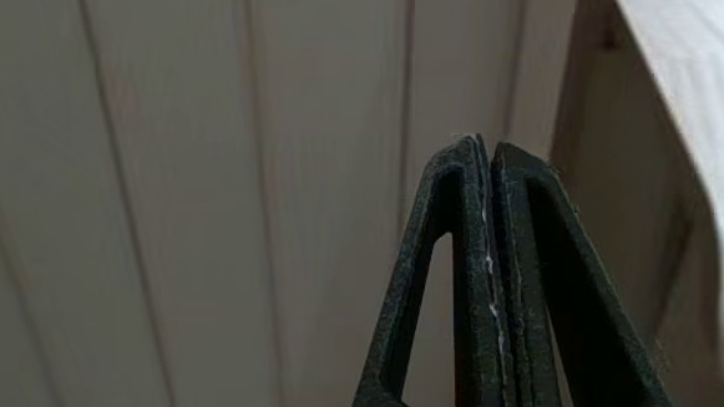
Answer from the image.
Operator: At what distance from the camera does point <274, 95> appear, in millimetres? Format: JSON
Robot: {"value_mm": 650}
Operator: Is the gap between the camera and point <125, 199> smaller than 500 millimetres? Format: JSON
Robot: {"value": false}
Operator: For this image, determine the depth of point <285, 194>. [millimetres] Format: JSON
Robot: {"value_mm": 712}
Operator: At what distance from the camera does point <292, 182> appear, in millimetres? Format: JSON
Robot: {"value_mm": 704}
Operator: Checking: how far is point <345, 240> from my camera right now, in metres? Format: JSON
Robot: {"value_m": 0.746}
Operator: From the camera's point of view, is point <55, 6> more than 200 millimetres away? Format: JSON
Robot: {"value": true}
